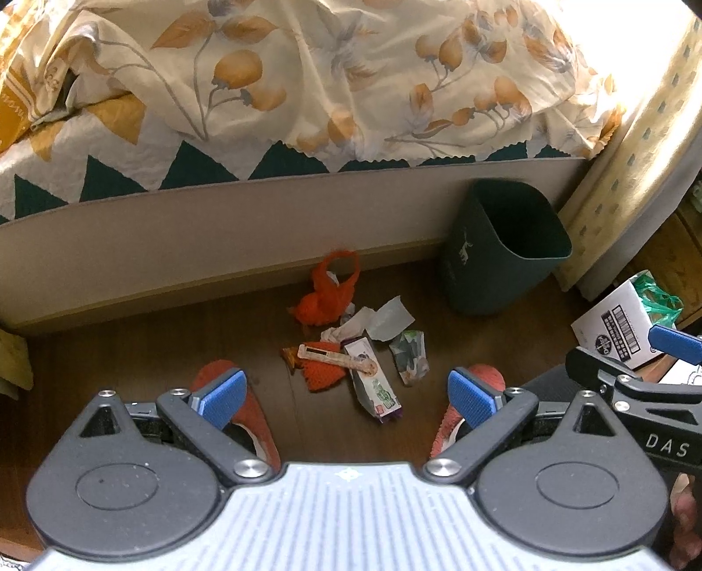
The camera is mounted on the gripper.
**Question:** How far away from the viewer does the dark green bin near x=505, y=259 sit?
**Answer:** around 23.6 inches

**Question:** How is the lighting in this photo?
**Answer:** Bright light washes out the upper right corner, while the floor is fairly dim.

**Question:** Tell me how far into the scene pixel x=403, y=52 sits, measured from the camera.
**Answer:** around 14.2 inches

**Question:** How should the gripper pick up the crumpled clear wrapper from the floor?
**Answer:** Pinch it gently by a raised fold, since it is light and flexible.

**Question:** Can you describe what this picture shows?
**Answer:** A gripper is held over a brown floor where litter lies beside a bed with a floral cover, near a dark bin and a patterned curtain.

**Question:** distance from camera to the white box near x=614, y=321?
**Answer:** around 26.5 inches

